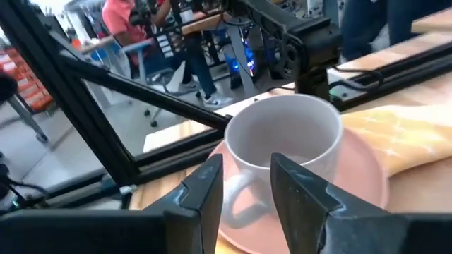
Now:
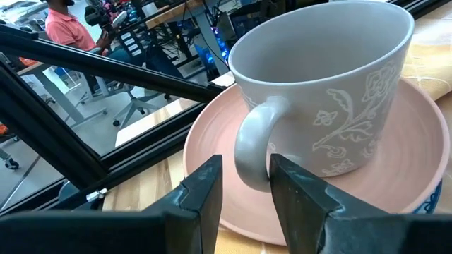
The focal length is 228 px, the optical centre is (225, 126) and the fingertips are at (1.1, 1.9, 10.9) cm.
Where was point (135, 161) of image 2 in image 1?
[161, 168]
